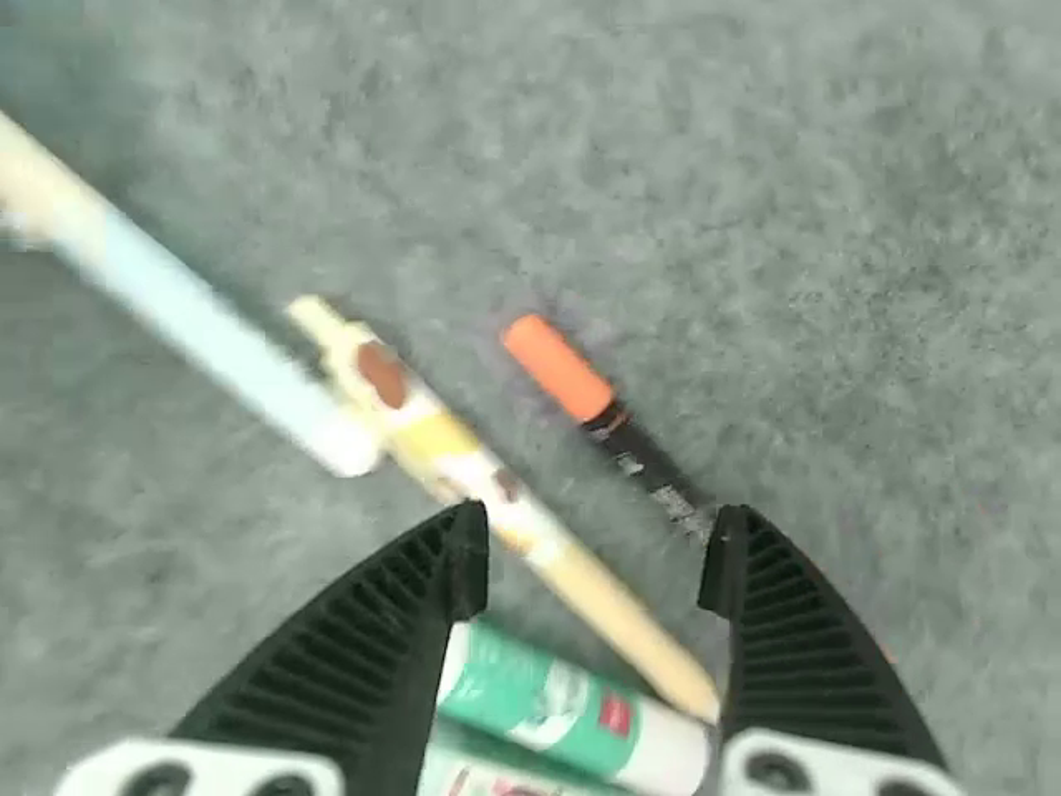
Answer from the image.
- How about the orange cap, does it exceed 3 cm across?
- no
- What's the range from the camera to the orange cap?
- 17.6 cm
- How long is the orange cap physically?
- 3.0 cm
